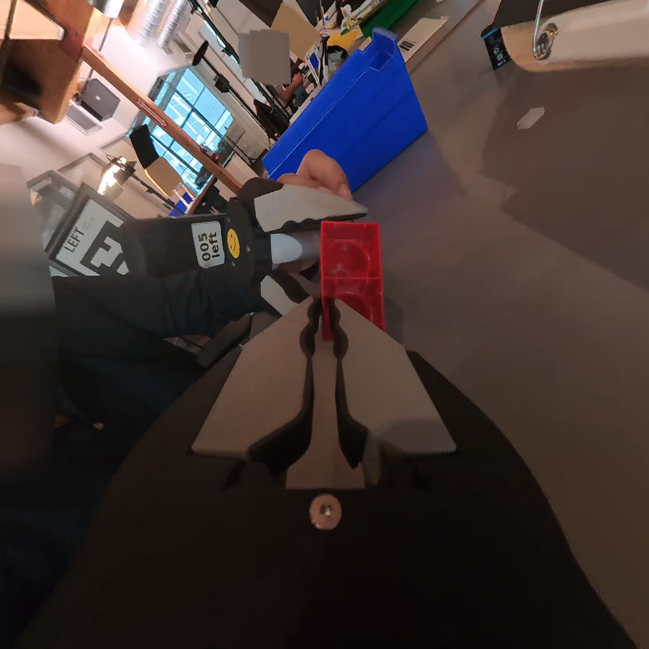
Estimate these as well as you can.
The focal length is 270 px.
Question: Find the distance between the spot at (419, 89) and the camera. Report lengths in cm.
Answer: 44 cm from the camera.

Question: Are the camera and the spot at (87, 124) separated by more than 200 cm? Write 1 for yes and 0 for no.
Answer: 1

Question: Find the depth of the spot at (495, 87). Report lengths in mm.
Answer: That's 298 mm.

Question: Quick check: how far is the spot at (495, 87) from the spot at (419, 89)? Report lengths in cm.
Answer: Straight line: 19 cm.

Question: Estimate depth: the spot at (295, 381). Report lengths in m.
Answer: I'd say 0.08 m.

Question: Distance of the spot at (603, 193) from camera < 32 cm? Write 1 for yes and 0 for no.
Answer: 1

